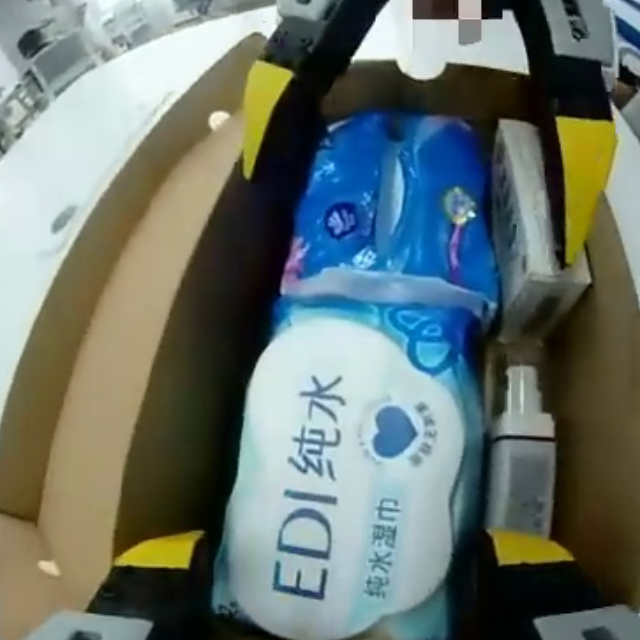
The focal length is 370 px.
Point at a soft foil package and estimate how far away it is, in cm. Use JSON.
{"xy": [357, 492], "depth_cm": 11.1}
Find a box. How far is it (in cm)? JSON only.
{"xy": [540, 291], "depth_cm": 13.3}
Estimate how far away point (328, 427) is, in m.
0.118
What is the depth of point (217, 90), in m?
0.191
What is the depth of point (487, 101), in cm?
16.3
